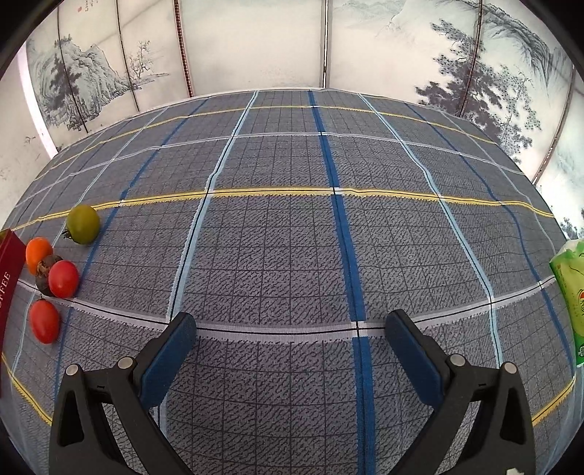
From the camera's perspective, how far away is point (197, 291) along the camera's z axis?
0.124 meters

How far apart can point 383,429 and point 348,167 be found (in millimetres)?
200

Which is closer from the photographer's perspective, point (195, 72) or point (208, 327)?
point (208, 327)

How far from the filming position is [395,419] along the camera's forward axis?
0.255 ft

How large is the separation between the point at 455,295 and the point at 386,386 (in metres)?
0.076

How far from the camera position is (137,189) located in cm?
18.7

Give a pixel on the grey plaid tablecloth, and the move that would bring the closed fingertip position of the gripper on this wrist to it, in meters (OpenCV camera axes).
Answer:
(285, 234), offset (-0.005, -0.046, 0.019)

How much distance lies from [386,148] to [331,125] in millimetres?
77

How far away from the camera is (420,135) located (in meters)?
0.258

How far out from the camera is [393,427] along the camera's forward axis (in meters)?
0.075

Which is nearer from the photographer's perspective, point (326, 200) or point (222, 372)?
point (222, 372)

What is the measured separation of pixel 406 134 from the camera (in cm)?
25.3

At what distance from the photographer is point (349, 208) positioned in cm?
16.1

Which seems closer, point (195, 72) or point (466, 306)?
point (466, 306)

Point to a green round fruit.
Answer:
[83,224]

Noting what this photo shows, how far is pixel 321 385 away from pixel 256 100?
40.8 centimetres

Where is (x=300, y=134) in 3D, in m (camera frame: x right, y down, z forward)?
(0.011, -0.131, 0.236)

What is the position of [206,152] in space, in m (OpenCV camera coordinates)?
(-0.092, -0.104, 0.218)

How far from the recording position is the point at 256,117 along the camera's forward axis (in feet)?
0.894
